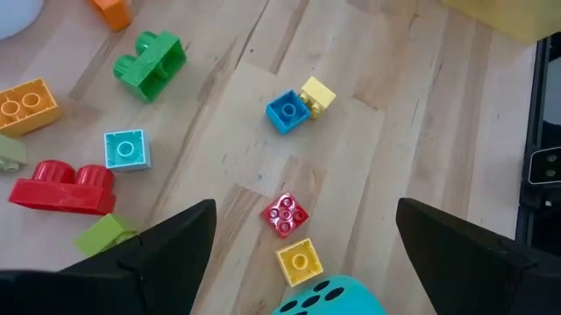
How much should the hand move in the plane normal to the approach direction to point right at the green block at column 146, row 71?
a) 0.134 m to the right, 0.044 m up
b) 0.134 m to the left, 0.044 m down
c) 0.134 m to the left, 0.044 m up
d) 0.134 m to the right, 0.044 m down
c

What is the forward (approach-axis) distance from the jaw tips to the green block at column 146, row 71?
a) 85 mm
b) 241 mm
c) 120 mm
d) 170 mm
d

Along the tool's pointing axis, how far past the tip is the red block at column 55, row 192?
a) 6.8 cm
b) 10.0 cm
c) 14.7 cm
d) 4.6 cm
b

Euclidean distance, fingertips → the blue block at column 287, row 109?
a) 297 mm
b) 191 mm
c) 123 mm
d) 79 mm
b

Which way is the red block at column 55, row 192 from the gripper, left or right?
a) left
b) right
a

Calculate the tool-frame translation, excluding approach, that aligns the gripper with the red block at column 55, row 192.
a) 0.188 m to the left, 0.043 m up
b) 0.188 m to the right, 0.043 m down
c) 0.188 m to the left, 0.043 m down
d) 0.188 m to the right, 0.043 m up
c

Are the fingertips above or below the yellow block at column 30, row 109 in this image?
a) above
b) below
b

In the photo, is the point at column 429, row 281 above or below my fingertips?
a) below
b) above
a

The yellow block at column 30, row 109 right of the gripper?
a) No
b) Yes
a

